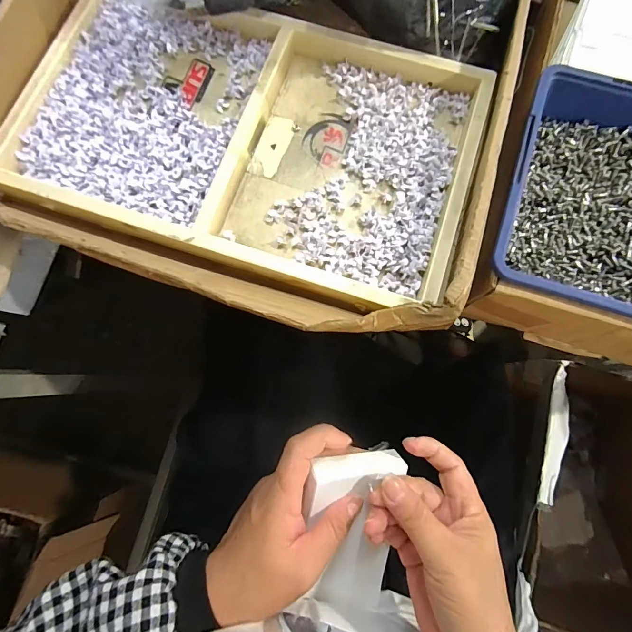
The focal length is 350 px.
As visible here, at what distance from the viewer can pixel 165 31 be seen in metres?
0.277

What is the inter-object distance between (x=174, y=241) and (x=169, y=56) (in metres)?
0.168

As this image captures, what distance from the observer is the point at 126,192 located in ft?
0.835

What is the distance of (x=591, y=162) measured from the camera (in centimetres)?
22.2

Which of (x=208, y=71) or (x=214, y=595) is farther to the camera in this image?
(x=208, y=71)

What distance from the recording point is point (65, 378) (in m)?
0.470

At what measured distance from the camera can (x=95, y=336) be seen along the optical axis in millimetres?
1057

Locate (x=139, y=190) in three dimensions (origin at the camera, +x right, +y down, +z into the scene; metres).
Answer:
(-0.126, -0.091, 0.254)

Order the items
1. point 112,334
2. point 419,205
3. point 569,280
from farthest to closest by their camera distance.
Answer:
1. point 112,334
2. point 419,205
3. point 569,280

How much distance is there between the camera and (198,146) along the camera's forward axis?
26.1cm

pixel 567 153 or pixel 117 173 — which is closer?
pixel 567 153

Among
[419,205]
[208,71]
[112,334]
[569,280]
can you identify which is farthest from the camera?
[112,334]

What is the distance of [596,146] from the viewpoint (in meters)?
0.219

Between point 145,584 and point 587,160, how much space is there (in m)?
0.382

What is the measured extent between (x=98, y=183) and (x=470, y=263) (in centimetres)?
25.4

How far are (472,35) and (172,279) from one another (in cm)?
27.7

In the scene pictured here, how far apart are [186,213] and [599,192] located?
0.920 feet

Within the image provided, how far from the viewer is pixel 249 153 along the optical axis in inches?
10.24

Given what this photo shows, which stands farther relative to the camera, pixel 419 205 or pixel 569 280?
pixel 419 205

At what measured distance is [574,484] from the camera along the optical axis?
2.437 ft

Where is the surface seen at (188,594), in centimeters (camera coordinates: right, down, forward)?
(-7.9, 17.3, 23.5)

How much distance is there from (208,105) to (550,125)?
248mm

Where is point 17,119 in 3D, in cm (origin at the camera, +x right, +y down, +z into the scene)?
(-21.2, -14.1, 25.3)
